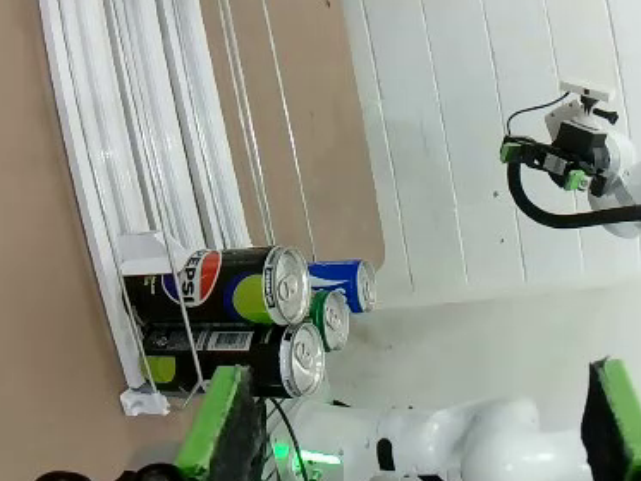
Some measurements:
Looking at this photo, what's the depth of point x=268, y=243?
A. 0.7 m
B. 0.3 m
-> A. 0.7 m
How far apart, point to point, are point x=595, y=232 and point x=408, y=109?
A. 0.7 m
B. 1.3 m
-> A. 0.7 m
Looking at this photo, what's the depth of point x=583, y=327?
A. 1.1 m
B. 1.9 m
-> B. 1.9 m
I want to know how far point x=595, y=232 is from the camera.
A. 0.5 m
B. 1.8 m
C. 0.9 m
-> B. 1.8 m
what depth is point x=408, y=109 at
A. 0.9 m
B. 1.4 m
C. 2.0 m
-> C. 2.0 m
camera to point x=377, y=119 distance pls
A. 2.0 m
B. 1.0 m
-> A. 2.0 m
